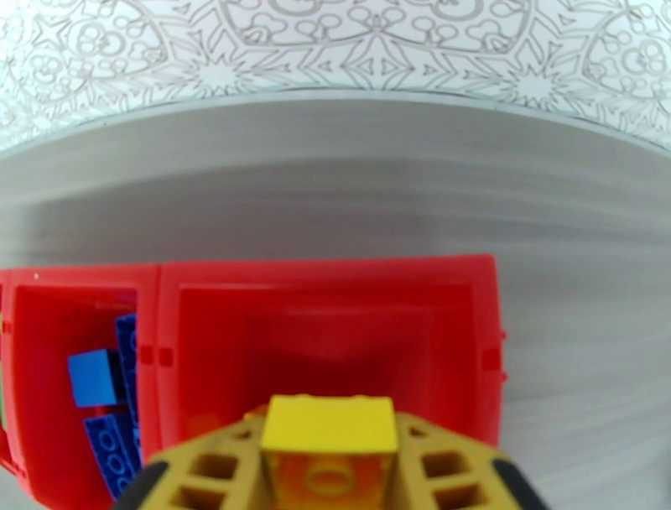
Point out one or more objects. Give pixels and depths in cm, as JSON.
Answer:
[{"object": "yellow lego", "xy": [330, 425], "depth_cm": 8.0}]

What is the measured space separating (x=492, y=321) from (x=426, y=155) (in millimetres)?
131

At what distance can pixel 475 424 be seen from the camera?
97mm

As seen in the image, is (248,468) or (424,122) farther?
(424,122)

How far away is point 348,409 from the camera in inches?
3.33

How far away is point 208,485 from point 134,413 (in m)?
0.140

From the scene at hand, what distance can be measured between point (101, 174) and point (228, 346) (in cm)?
19.3

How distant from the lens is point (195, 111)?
234mm

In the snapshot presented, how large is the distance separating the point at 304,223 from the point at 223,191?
2.29 inches

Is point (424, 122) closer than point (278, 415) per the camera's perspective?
No

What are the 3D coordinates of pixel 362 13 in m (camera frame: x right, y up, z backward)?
(0.018, 0.147, -0.172)

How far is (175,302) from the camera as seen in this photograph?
0.375ft

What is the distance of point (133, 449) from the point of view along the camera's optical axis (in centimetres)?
15.6

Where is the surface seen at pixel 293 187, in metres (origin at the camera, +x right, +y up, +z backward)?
(-0.024, 0.042, -0.208)

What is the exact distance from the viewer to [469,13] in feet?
0.512

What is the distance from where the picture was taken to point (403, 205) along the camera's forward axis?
19.8 cm

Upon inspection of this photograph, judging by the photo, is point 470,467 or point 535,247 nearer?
point 470,467

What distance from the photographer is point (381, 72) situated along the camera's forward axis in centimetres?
22.3
